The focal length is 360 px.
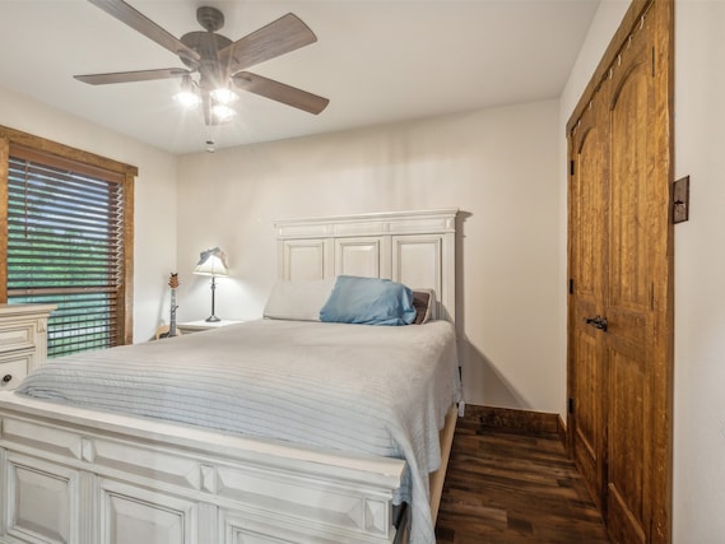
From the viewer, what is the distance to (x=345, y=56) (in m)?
2.15

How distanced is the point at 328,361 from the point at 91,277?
9.39 ft

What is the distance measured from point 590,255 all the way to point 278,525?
6.09 feet

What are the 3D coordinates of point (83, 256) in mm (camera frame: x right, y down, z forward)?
(-2395, -132, 2992)

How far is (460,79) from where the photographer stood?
95.5 inches

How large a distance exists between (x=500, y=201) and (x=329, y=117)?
5.06 ft

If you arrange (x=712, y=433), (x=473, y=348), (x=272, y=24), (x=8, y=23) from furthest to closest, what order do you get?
(x=473, y=348), (x=8, y=23), (x=272, y=24), (x=712, y=433)

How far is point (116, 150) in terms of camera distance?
3195mm

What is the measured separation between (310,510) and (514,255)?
233cm

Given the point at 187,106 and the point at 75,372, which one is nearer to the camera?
the point at 75,372

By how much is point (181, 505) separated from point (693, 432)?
1.47m

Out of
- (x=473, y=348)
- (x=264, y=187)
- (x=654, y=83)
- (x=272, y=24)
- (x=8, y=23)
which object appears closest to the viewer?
(x=654, y=83)

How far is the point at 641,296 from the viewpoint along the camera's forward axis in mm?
1255

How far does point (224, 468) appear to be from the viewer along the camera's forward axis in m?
1.07

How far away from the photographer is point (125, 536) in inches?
47.1

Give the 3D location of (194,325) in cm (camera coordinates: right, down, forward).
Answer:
(-150, 47, 313)

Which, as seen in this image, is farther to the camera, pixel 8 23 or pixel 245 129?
pixel 245 129

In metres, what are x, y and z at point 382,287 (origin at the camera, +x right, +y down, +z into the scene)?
(0.14, 0.11, 2.51)

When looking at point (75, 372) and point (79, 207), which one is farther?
point (79, 207)

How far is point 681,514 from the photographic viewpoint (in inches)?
38.6

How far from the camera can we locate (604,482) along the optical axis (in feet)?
5.36

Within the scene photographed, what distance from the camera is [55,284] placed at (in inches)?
110

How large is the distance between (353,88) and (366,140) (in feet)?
2.15
